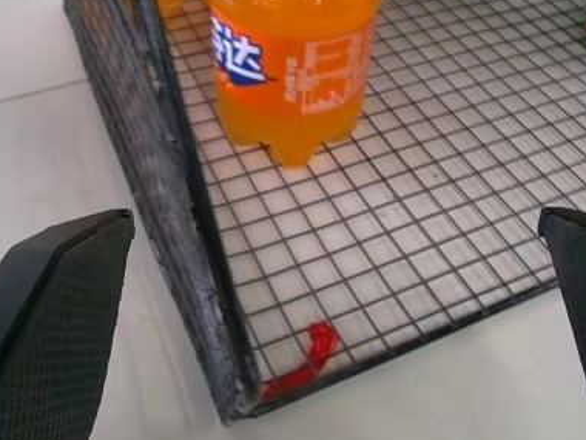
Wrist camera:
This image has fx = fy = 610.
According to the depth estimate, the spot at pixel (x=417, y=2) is 13.1 in from the camera.
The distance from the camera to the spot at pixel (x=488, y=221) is 9.5 in.
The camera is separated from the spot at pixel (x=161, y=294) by 8.5 in.
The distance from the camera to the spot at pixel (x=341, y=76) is 8.5 in.
